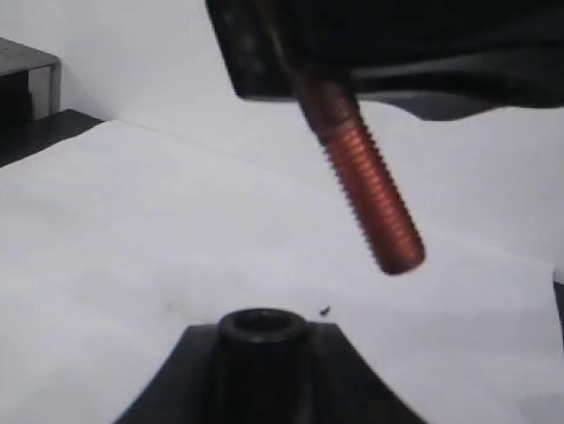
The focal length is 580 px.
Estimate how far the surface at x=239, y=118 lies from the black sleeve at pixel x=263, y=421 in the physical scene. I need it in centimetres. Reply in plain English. The surface at x=239, y=118 lies at a distance from the black sleeve at pixel x=263, y=421 of about 60.9cm.
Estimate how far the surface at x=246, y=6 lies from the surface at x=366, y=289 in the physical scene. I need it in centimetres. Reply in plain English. The surface at x=246, y=6 lies at a distance from the surface at x=366, y=289 of about 43.6cm.
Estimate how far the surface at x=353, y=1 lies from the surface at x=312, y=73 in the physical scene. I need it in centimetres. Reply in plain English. The surface at x=353, y=1 lies at a distance from the surface at x=312, y=73 of about 1.7cm.
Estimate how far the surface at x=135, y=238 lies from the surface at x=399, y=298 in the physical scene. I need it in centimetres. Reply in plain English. The surface at x=135, y=238 lies at a distance from the surface at x=399, y=298 of about 25.1cm.
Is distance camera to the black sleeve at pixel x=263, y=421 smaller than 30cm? yes
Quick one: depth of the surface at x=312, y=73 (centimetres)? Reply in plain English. The z-distance from the camera to the surface at x=312, y=73 is 12.8cm.
